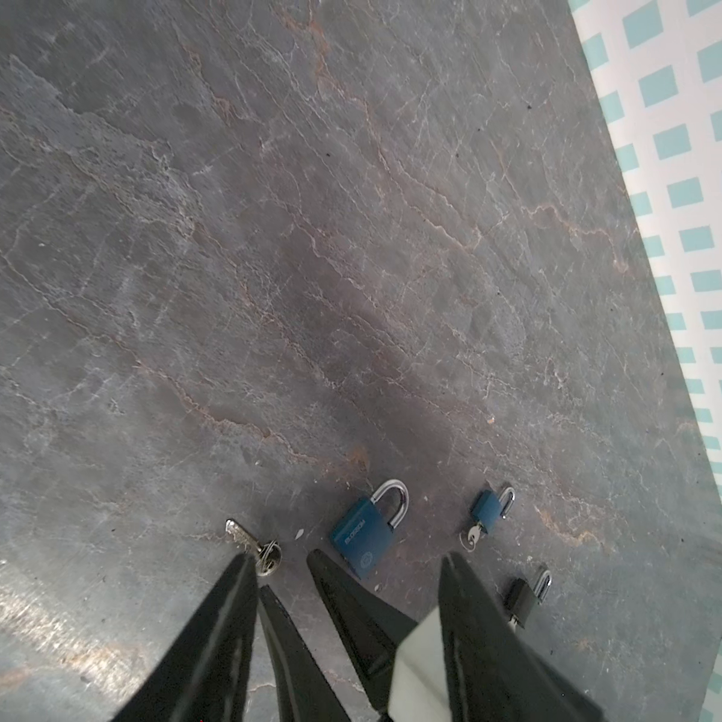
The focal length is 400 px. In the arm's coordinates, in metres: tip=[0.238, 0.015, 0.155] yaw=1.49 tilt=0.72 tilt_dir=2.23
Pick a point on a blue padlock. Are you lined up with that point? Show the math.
Blue padlock: at (363, 532)
Spot straight below the gripper: (191, 446)
Gap right in the image ≈ 0.103 m
Gap up in the image ≈ -0.064 m
Image right, in the arm's axes = (cos(yaw), sin(yaw)) = (cos(1.49), sin(1.49)) = (0.081, 0.997)
Image up, in the arm's axes = (-sin(yaw), cos(yaw)) = (-0.997, 0.081)
Move = gap right * image right + gap up * image up = 0.103 * (0.081, 0.997) + (-0.064) * (-0.997, 0.081) = (0.072, 0.098) m
Target = tip + move = (0.238, 0.015) + (0.072, 0.098) = (0.310, 0.113) m
Distance to move = sqrt(0.072^2 + 0.098^2) = 0.122 m
Lined up (within 0.02 m)? 0.122 >= 0.02, so no
